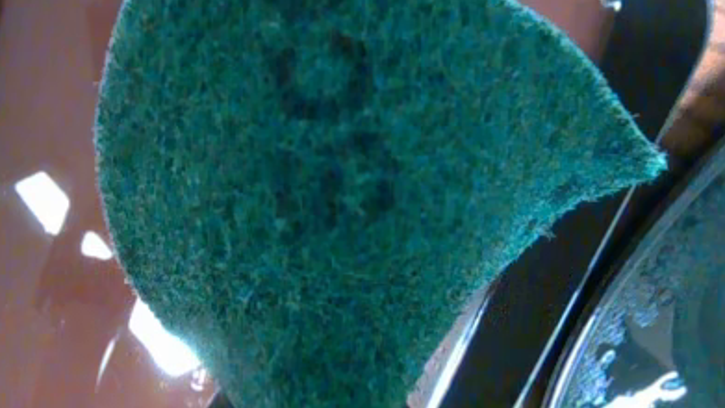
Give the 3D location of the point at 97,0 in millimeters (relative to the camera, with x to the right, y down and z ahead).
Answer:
(-73, -56, 157)

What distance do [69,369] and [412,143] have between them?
184 mm

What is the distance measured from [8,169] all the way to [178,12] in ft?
0.44

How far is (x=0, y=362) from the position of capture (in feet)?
0.63

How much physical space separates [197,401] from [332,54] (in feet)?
0.62

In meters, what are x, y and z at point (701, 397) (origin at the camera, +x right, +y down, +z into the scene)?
(0.155, 0.089, 0.298)

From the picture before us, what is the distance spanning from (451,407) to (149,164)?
19.8 cm

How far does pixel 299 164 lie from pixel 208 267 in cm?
1.6

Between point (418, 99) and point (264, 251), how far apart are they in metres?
0.02

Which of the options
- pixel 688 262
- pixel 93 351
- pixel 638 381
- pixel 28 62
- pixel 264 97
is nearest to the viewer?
pixel 264 97

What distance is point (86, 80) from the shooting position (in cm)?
16.5

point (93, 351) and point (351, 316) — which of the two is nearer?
point (351, 316)

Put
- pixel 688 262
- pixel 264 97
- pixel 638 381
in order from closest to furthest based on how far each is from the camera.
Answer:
pixel 264 97 → pixel 688 262 → pixel 638 381

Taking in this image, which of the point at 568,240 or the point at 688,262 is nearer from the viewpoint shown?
the point at 568,240

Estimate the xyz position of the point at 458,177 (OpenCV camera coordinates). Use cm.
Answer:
(1.0, -0.3, 6.8)

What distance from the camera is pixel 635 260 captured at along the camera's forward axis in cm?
22.8

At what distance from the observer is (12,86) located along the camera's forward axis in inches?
6.30

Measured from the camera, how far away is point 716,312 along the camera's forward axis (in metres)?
0.28

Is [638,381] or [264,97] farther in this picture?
[638,381]

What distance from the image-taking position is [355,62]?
6.4cm

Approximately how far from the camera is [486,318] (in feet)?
0.76

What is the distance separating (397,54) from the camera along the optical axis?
6.4cm

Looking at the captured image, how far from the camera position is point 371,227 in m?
0.07
